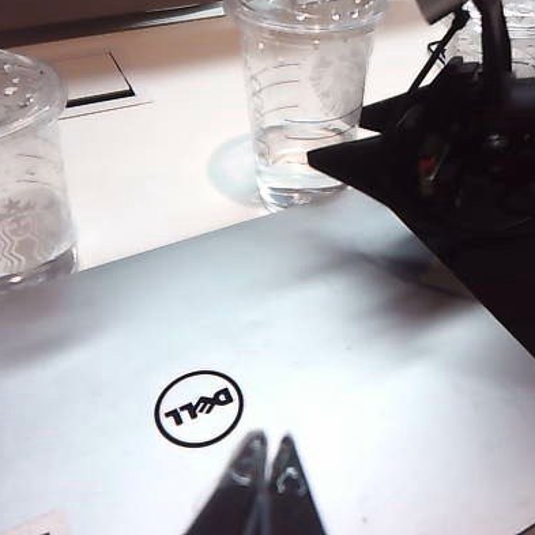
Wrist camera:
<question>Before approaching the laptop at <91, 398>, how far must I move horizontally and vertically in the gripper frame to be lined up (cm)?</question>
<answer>Move 10.4 cm to the left and 13.8 cm down.</answer>
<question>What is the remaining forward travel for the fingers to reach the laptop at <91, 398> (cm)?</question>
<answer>14.5 cm more.</answer>
